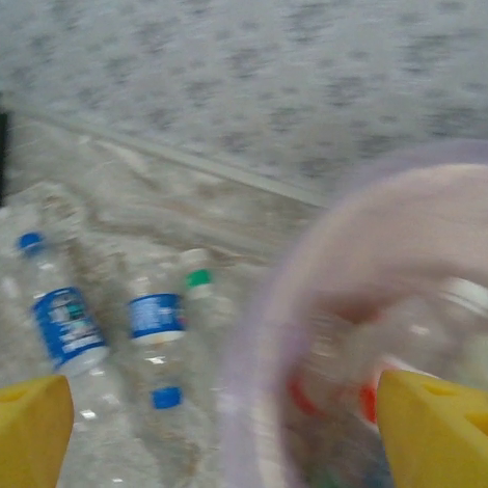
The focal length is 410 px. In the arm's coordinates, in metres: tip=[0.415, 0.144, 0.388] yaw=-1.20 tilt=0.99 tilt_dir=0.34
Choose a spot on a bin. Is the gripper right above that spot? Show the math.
Bin: at (453, 207)
Spot straight below the gripper: (209, 463)
Offset right in the picture ≈ 0.141 m
Offset up in the picture ≈ 0.120 m
Picture right, in the arm's axes = (cos(yaw), sin(yaw)) = (cos(-1.20), sin(-1.20)) = (0.362, -0.932)
Picture up, in the arm's axes = (-sin(yaw), cos(yaw)) = (0.932, 0.362)
Move = offset right × picture right + offset up × picture up = 0.141 × (0.362, -0.932) + 0.120 × (0.932, 0.362) = (0.163, -0.088) m
New position = tip + move = (0.415, 0.144) + (0.163, -0.088) = (0.578, 0.056) m
Distance to move = √(0.163² + (-0.088)²) = 0.185 m
Lined up (within 0.02 m)? 0.185 ≥ 0.02, so no
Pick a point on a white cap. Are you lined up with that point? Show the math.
White cap: at (473, 296)
Spot straight below the gripper: (209, 463)
Offset right in the picture ≈ 0.177 m
Offset up in the picture ≈ 0.089 m
Picture right, in the arm's axes = (cos(yaw), sin(yaw)) = (cos(-1.20), sin(-1.20)) = (0.362, -0.932)
Picture up, in the arm's axes = (-sin(yaw), cos(yaw)) = (0.932, 0.362)
Move = offset right × picture right + offset up × picture up = 0.177 × (0.362, -0.932) + 0.089 × (0.932, 0.362) = (0.147, -0.133) m
New position = tip + move = (0.415, 0.144) + (0.147, -0.133) = (0.562, 0.011) m
Distance to move = √(0.147² + (-0.133)²) = 0.198 m
Lined up (within 0.02 m)? 0.198 ≥ 0.02, so no
